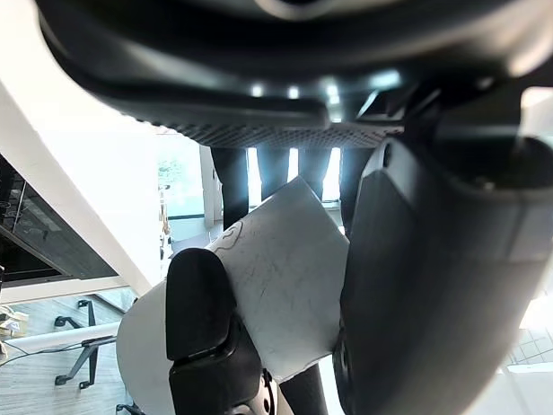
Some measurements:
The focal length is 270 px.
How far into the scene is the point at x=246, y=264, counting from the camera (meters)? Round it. 0.10
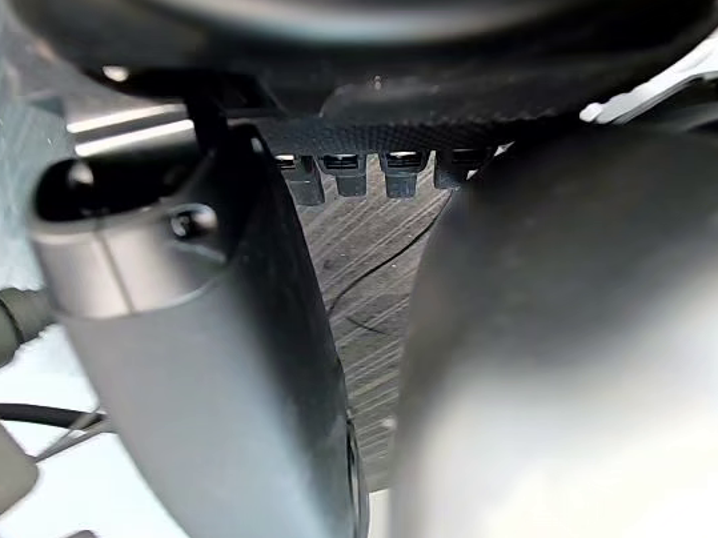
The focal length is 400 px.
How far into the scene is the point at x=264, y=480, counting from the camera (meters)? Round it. 0.07
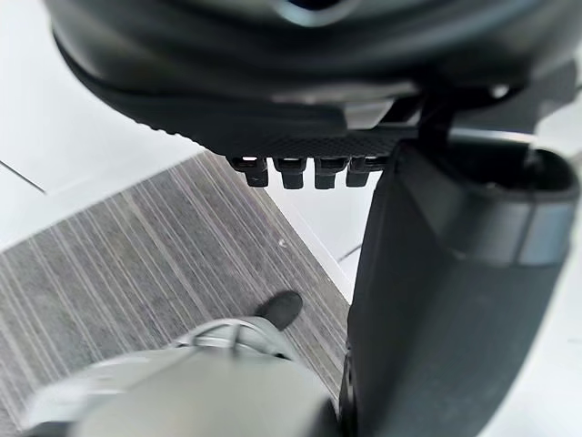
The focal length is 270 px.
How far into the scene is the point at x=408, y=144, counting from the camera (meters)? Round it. 0.05
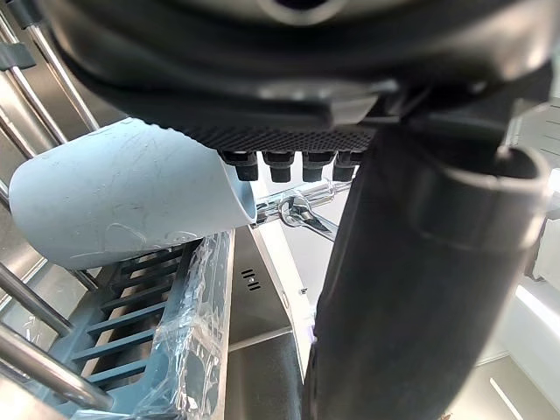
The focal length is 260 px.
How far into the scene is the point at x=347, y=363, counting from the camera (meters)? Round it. 0.07
